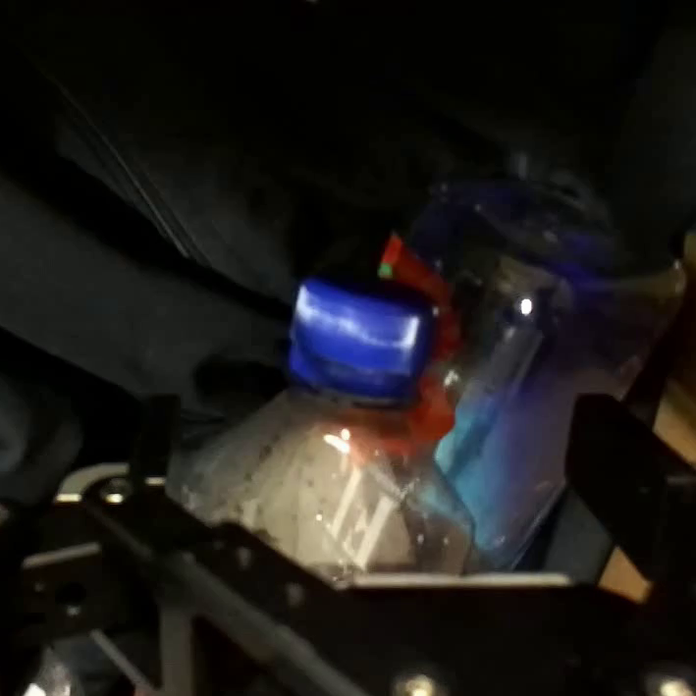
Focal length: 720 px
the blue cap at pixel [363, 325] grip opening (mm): 31
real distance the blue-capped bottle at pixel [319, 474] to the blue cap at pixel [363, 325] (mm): 34
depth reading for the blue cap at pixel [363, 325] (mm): 156
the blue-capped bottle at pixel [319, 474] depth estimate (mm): 158
